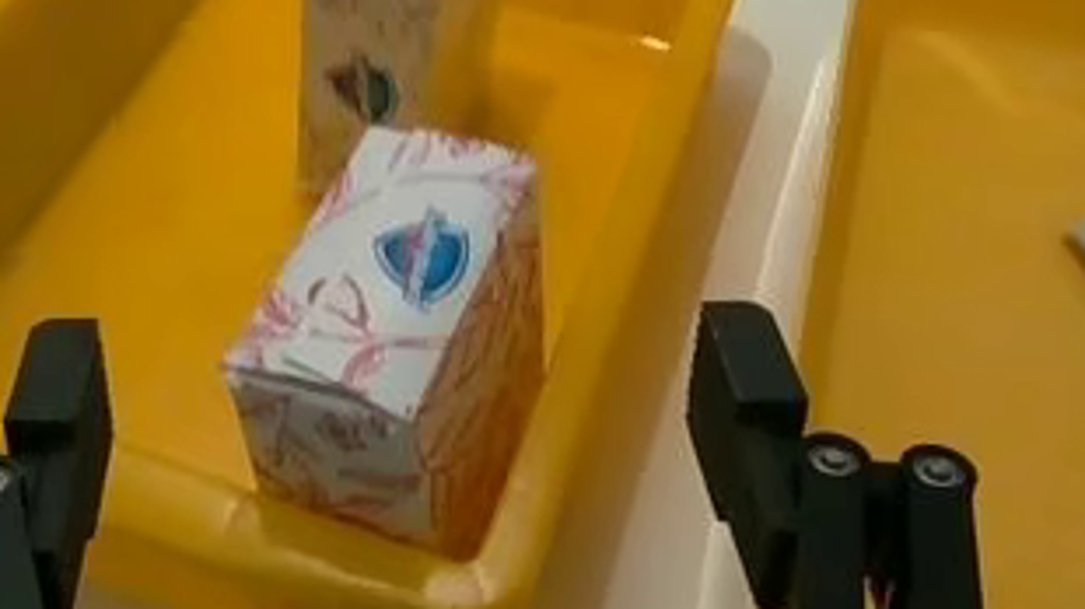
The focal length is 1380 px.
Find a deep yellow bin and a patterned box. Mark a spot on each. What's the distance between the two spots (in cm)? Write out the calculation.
Deep yellow bin: pixel (78, 155), depth ≈ 39.7 cm
Patterned box: pixel (383, 372), depth ≈ 22.2 cm
Offset across the image ≈ 9.2 cm
Depth offset = 39.7 − 22.2 = 17.5 cm
Straight-line distance = √(offset across the image² + depth offset²) = √(9.2² + 17.5²) = 19.8 cm
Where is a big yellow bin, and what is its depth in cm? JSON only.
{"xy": [1076, 50], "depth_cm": 41.0}
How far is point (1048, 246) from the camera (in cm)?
37.1
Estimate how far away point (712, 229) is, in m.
0.379
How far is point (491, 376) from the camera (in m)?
0.255
